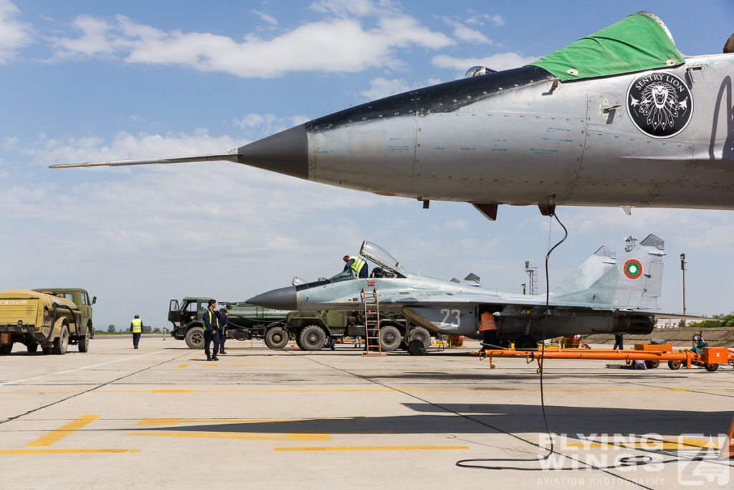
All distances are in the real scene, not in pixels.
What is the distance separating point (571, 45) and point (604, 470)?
3.62 metres

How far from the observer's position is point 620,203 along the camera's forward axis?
583 centimetres

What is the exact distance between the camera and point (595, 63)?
17.7 feet

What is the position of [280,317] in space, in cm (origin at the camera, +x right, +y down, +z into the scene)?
(-364, 305, 2653)

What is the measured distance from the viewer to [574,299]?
23.4m

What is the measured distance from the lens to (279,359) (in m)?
17.5

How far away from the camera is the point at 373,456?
4.70 metres

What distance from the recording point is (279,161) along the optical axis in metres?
5.19

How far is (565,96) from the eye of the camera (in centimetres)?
532

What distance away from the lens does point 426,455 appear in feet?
15.6

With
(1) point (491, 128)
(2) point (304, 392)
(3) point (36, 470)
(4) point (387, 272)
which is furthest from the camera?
(4) point (387, 272)

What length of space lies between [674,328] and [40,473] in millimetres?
49844

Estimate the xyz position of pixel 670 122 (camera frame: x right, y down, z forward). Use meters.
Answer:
(2.60, -1.05, 5.40)

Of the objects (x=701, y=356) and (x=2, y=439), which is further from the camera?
(x=701, y=356)

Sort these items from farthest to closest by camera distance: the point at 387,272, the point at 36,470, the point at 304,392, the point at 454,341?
the point at 454,341, the point at 387,272, the point at 304,392, the point at 36,470

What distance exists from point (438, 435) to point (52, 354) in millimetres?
16856

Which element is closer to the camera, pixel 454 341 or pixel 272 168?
pixel 272 168

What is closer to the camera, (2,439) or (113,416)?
(2,439)

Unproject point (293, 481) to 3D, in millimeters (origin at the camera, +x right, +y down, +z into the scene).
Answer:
(-457, 1466, 3916)

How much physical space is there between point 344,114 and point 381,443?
9.01 feet

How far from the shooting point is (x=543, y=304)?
70.5 feet

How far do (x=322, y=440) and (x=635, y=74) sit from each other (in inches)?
162

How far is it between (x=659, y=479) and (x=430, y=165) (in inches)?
110
